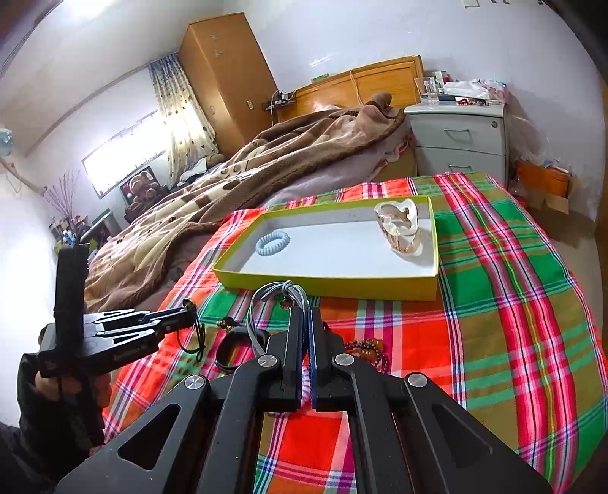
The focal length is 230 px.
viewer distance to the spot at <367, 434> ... 4.5 cm
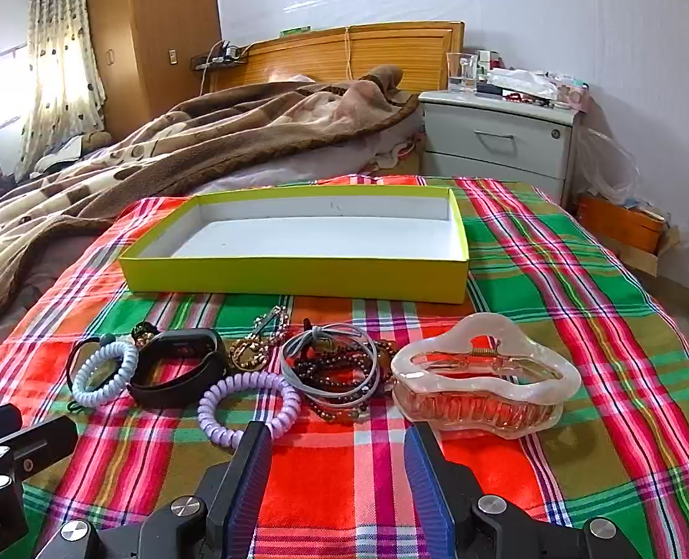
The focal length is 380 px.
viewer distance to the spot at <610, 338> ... 21.6 cm
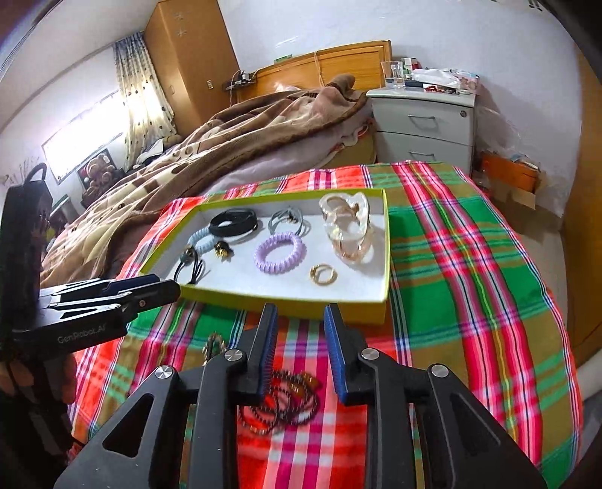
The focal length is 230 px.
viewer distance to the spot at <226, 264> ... 25.5 cm
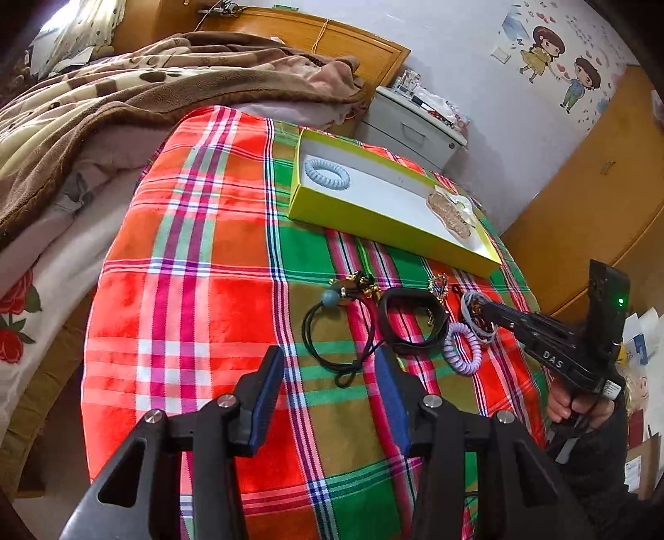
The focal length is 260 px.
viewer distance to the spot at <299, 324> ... 16.0 cm
